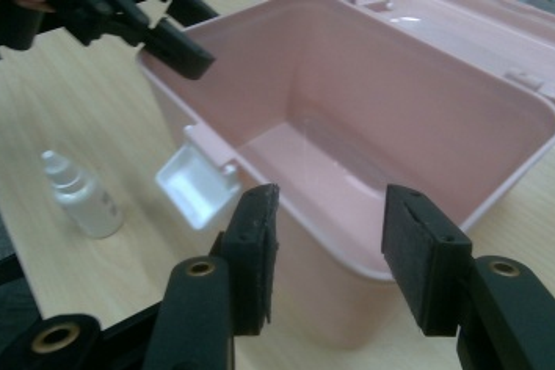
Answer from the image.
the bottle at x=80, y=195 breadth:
1.2 inches
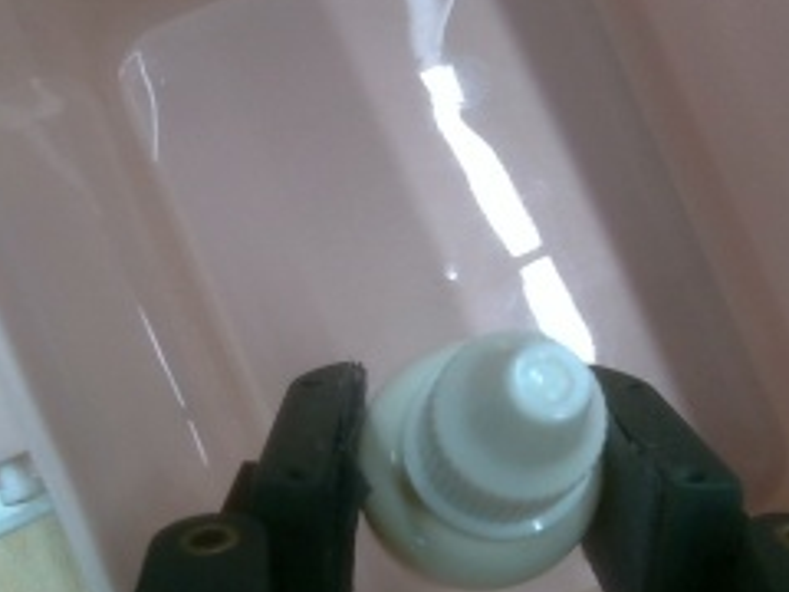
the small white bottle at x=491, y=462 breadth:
1.1 inches
